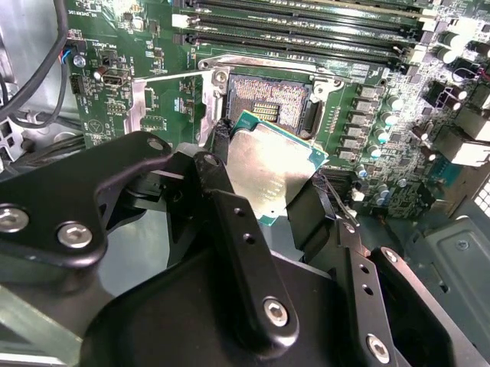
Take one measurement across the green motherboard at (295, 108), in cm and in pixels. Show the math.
Physical size: about 28.2 cm
Edge pixels: (79, 108), (461, 108)
Size in the image = 461 - 79 = 382 px
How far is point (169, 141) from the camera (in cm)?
24.5
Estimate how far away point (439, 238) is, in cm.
22.8
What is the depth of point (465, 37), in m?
0.19
